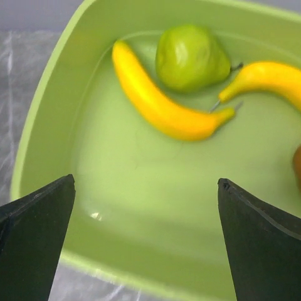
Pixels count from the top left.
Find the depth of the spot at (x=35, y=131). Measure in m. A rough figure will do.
0.25m
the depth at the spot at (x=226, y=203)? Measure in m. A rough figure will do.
0.13m
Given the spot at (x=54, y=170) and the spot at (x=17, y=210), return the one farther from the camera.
the spot at (x=54, y=170)
